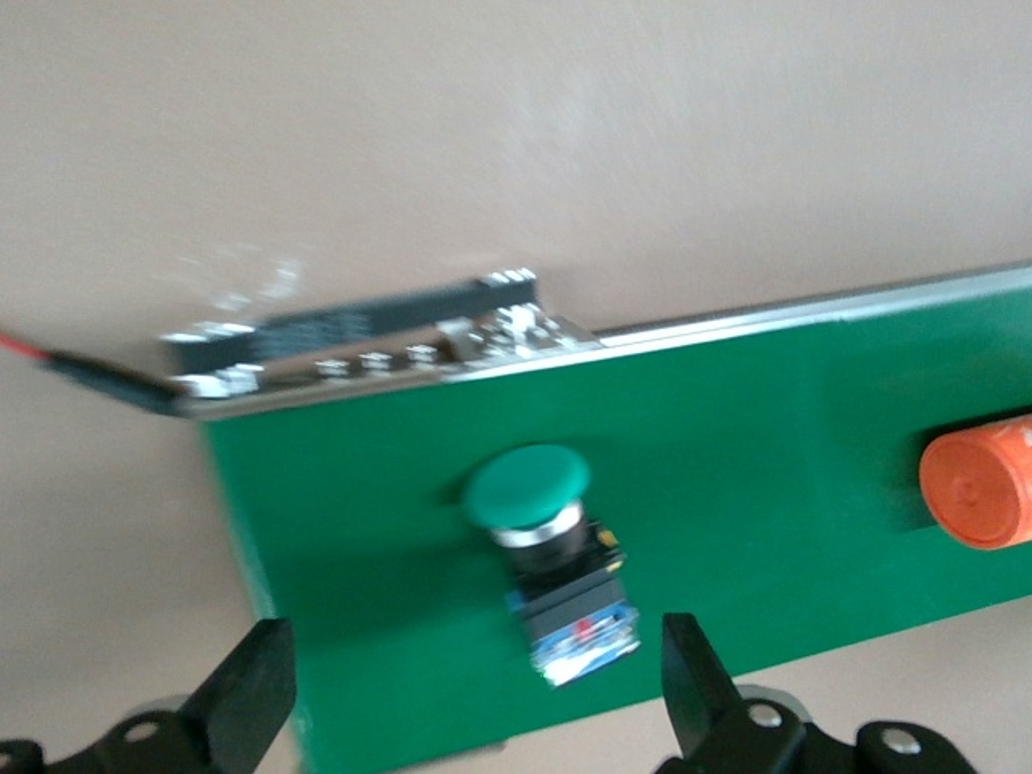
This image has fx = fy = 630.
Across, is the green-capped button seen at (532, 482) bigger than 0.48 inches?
yes
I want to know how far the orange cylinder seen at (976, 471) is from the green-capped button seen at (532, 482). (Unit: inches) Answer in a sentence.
The 3D distance between the orange cylinder seen at (976, 471) and the green-capped button seen at (532, 482) comes to 6.7 inches.
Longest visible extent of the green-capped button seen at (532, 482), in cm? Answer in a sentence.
The real-world length of the green-capped button seen at (532, 482) comes to approximately 4.4 centimetres.
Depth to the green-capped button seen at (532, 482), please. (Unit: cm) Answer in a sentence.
The camera is separated from the green-capped button seen at (532, 482) by 21.1 centimetres.
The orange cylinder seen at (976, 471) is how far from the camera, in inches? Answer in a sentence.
The camera is separated from the orange cylinder seen at (976, 471) by 9.3 inches.
